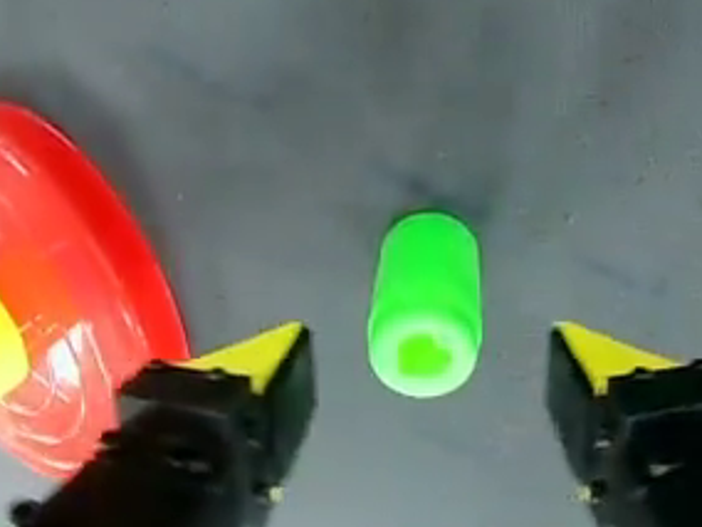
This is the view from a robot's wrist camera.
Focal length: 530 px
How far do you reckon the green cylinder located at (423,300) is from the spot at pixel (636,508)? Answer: approximately 0.058 metres
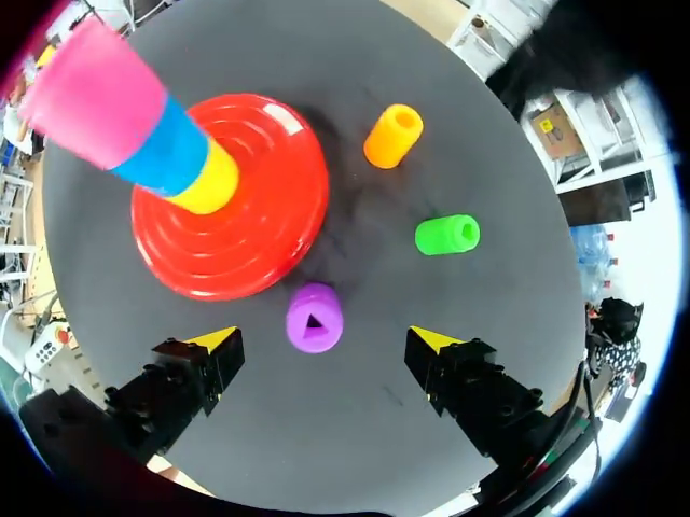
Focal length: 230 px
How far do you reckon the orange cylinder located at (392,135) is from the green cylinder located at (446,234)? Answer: approximately 0.072 metres
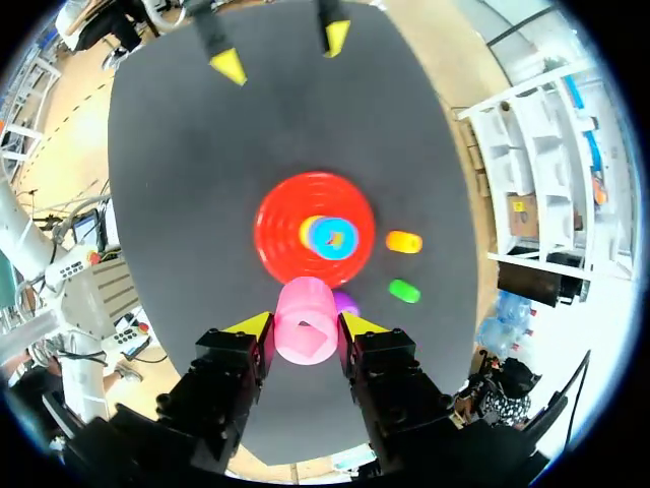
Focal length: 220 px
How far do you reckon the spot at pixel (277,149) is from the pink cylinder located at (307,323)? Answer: approximately 0.268 metres
